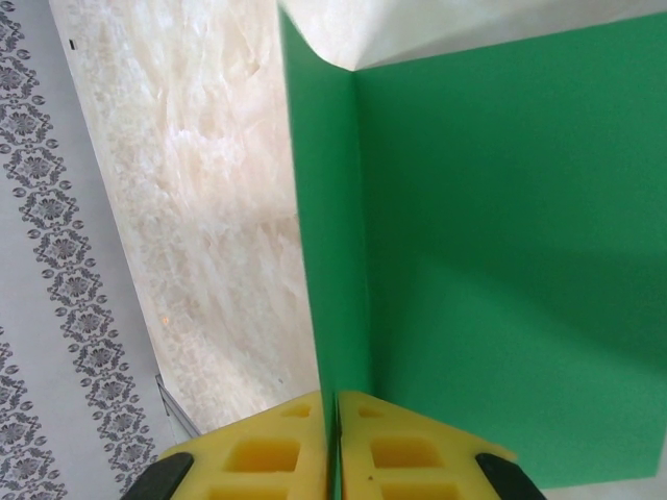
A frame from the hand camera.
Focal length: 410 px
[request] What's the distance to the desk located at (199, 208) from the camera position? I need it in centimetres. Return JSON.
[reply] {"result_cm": 27.9}
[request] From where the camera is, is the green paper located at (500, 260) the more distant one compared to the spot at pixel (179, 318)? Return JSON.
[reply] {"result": false}
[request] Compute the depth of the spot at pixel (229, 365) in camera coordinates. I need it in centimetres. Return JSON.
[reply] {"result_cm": 32.7}
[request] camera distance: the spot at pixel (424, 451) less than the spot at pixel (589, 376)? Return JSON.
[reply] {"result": true}
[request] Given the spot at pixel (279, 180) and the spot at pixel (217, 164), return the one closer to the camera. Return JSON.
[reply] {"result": "spot at pixel (279, 180)"}
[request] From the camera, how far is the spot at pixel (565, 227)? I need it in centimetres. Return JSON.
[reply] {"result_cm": 9.1}
